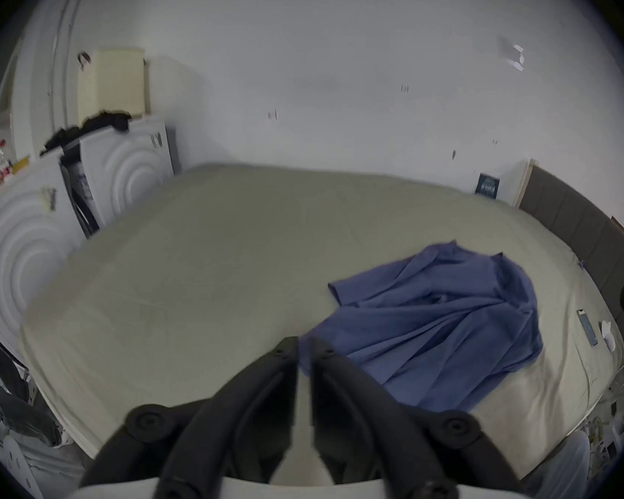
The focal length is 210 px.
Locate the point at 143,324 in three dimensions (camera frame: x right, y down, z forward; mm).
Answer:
(-277, 123, 259)

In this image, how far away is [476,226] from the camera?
59.3 centimetres

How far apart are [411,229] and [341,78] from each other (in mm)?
798

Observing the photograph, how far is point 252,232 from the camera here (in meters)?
0.483

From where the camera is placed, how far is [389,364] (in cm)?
23.7

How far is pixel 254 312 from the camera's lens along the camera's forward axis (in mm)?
307

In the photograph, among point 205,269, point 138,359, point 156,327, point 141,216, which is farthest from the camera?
point 141,216

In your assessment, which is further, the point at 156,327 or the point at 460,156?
the point at 460,156

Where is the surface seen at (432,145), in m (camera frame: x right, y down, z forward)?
(0.634, -0.546, 0.902)

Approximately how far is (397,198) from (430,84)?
68.5 centimetres

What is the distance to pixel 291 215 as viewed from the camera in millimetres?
554

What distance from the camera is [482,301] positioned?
0.968ft

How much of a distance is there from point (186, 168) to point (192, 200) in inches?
27.95

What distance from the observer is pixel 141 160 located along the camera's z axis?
720 mm

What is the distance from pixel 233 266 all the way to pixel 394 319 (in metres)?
0.297

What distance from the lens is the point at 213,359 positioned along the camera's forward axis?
23.8 cm

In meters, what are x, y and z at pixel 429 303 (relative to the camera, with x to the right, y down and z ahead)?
(0.201, 0.092, 0.318)

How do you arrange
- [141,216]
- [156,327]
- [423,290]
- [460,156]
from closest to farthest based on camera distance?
[156,327]
[423,290]
[141,216]
[460,156]

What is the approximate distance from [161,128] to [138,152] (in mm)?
221

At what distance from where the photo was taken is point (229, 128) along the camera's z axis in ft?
3.147

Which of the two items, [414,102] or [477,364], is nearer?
[477,364]

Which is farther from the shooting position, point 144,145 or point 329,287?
point 144,145

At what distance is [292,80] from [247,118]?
0.305 meters
